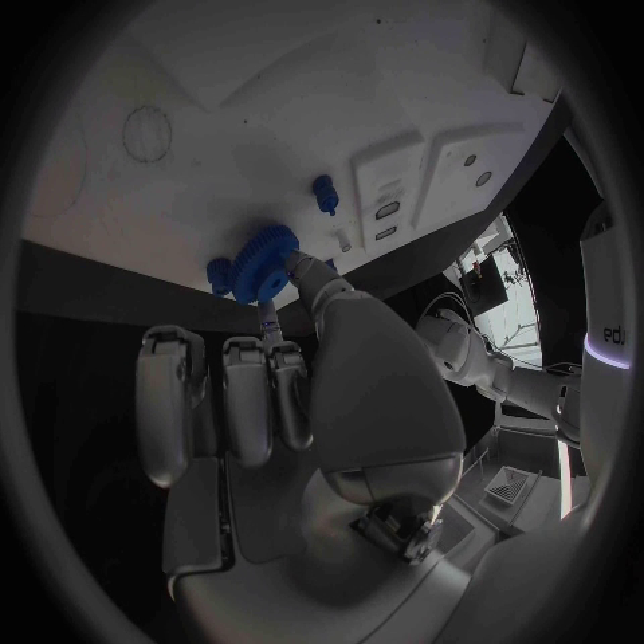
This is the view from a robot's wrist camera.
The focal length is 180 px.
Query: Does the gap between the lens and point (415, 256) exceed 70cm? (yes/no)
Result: no
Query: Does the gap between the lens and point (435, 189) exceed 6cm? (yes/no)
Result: yes
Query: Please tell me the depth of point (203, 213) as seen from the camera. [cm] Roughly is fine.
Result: 9cm
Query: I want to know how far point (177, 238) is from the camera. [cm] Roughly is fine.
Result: 9cm
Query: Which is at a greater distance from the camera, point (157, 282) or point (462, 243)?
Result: point (462, 243)
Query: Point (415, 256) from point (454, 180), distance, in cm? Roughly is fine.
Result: 20cm
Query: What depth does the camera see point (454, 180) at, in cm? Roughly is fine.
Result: 12cm
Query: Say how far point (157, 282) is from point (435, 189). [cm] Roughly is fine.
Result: 26cm
